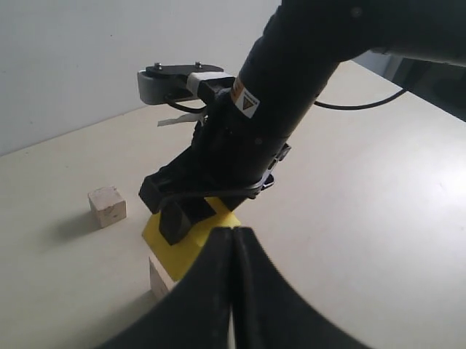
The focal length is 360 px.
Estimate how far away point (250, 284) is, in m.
0.082
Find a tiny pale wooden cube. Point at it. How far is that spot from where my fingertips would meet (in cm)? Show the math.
Where the fingertips would meet: pixel (236, 253), depth ≈ 12.0 cm
Tiny pale wooden cube: pixel (107, 203), depth ≈ 50.6 cm
Ahead = object depth - fingertip depth = 50.6 - 12.0 = 38.6 cm
Right of the fingertips ≈ -17.6 cm
Down from the fingertips ≈ 3.3 cm
Total distance = sqrt(ahead^2 + right^2 + down^2) = sqrt(38.6^2 + (-17.6)^2 + 3.3^2) = 42.6 cm
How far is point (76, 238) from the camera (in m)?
0.508
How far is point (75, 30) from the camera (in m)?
0.565
